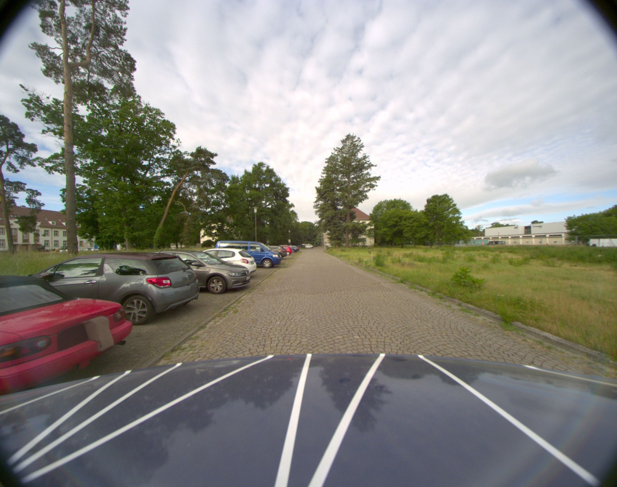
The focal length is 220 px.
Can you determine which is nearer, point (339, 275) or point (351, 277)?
point (351, 277)

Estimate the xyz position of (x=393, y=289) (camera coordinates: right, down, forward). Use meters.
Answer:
(3.12, 1.60, 8.04)

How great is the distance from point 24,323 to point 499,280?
1222cm

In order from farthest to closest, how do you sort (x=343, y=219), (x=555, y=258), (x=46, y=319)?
(x=343, y=219), (x=555, y=258), (x=46, y=319)

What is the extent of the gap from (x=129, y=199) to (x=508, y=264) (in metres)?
46.2

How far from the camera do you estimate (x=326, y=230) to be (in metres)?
58.3

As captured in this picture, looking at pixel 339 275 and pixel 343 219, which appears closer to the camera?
pixel 339 275

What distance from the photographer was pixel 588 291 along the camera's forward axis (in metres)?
6.69

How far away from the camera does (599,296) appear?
236 inches

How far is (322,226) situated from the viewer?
60700 millimetres

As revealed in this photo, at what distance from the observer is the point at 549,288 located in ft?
23.5

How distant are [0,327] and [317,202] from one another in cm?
5967

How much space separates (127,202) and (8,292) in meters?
40.6

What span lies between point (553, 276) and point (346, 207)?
150 ft

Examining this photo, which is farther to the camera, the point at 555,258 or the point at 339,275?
the point at 555,258

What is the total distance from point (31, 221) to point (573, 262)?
63.6 metres

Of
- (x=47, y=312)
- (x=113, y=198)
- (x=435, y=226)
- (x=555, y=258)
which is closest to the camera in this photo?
(x=47, y=312)

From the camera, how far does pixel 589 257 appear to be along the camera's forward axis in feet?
42.9

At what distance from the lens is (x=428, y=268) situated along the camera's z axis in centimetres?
1207

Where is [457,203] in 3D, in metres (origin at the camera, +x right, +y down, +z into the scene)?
(29.86, -8.52, 43.71)

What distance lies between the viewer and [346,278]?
10223 mm

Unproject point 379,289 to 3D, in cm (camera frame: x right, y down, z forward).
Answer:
(252, 157, 788)

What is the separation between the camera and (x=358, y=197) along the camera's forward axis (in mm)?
52313
